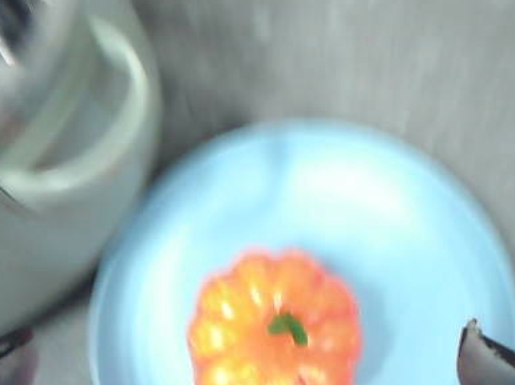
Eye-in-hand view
To line up with the blue plate seen at (344, 194), the gripper must shift right.
For the fingertips to be even with the blue plate seen at (344, 194), the arm must advance 0.19 m.
